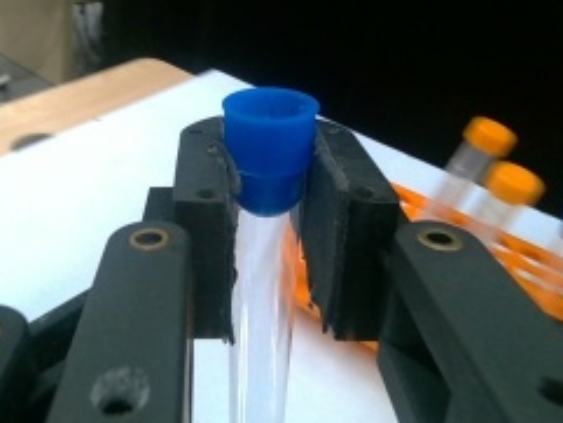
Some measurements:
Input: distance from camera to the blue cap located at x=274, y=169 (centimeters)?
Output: 9.6
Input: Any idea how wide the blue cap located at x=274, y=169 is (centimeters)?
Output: 1.6
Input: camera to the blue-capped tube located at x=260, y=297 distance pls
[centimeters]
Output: 10.5
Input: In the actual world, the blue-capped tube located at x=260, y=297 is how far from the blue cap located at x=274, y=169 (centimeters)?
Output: 2.8
